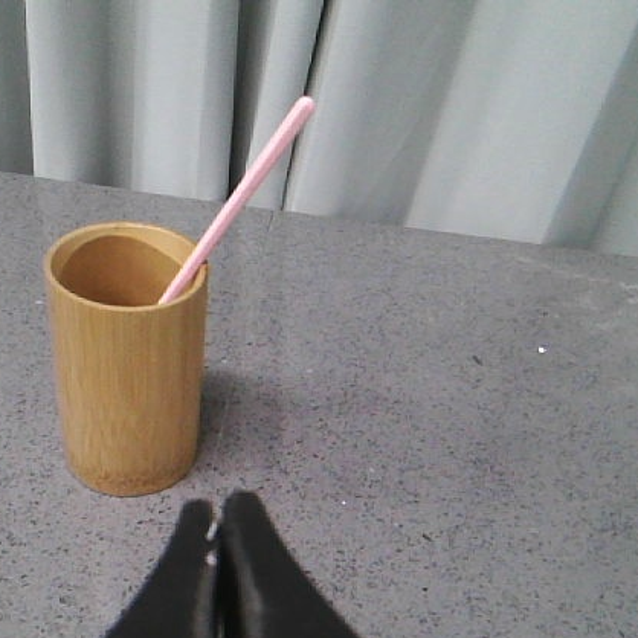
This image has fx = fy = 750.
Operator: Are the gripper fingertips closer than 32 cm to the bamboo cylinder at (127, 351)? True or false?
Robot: true
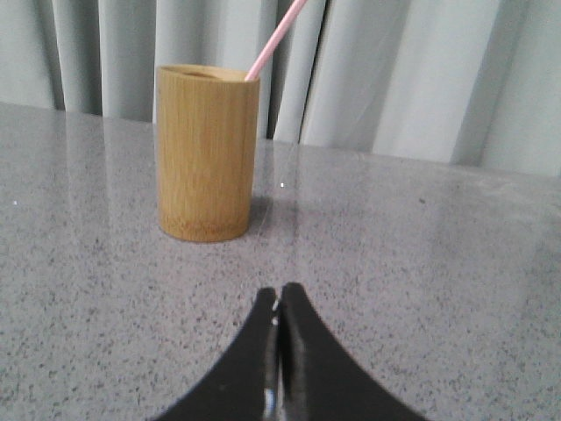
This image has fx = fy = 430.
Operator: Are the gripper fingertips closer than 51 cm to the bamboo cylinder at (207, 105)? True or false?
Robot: true
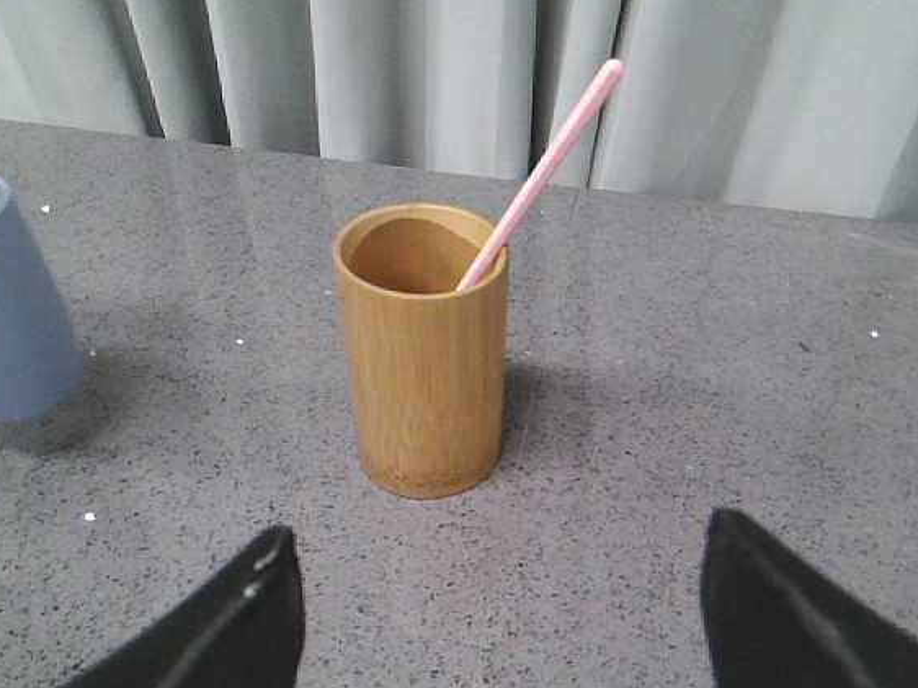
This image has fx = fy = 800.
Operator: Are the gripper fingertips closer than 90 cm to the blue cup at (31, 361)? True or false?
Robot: true
